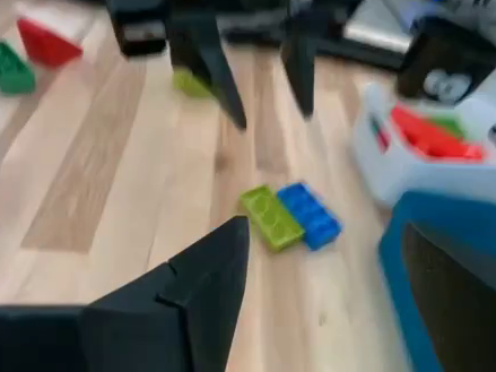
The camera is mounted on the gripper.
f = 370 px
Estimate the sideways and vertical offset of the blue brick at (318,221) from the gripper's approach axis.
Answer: right by 1.3 cm, down by 10.7 cm
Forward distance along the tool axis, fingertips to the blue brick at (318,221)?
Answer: 20.4 cm
